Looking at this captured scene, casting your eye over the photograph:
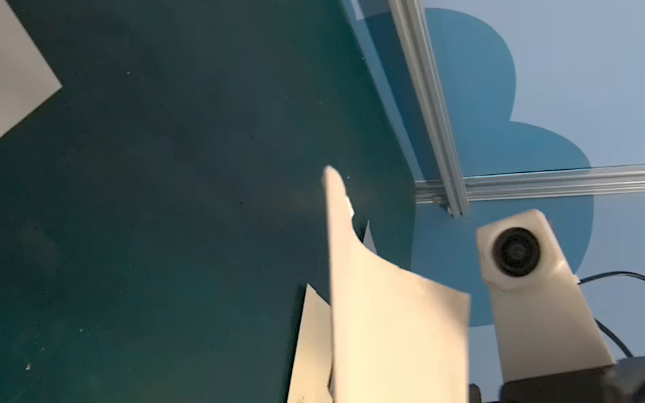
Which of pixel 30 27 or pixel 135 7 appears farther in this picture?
pixel 135 7

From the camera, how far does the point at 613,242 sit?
0.74m

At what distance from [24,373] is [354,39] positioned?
1.606 feet

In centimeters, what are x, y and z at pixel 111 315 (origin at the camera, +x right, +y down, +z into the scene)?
(-10.4, 5.3, 23.1)

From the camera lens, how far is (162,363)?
0.26 metres

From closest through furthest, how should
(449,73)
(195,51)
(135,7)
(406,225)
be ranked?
1. (135,7)
2. (195,51)
3. (449,73)
4. (406,225)

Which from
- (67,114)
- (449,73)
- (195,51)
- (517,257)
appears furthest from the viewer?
(449,73)

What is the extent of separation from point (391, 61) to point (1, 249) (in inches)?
20.63

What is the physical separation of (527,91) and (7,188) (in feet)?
2.17

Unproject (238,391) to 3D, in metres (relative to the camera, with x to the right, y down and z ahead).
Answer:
(-0.059, 0.128, 0.326)

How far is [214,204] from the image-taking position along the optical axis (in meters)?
0.31

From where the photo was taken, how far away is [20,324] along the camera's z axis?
19.1 cm

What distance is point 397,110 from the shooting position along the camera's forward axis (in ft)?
2.32

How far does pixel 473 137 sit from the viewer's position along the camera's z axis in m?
0.77

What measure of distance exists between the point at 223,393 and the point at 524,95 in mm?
588

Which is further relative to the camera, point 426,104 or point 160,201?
point 426,104

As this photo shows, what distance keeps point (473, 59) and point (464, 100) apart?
0.264 ft

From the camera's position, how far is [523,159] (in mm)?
800

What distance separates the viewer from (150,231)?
0.845 ft

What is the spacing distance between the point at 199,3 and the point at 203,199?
118mm

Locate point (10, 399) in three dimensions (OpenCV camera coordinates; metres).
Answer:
(-0.125, 0.075, 0.186)

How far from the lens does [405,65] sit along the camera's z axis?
2.045 feet

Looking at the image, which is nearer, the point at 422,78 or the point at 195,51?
the point at 195,51
